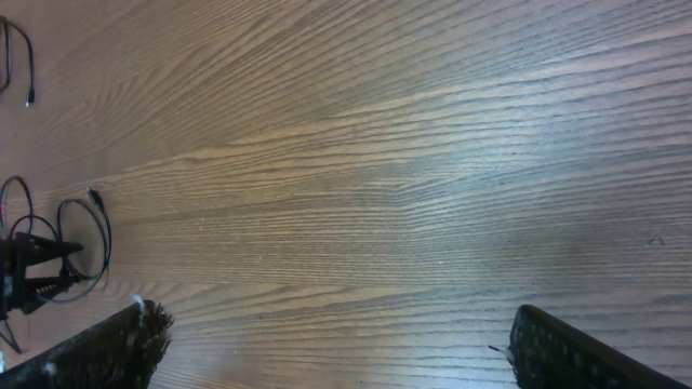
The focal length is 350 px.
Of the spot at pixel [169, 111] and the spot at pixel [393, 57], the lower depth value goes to the spot at pixel [393, 57].
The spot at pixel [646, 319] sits 227 millimetres from the camera.
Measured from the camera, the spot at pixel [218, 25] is 395 millimetres away.
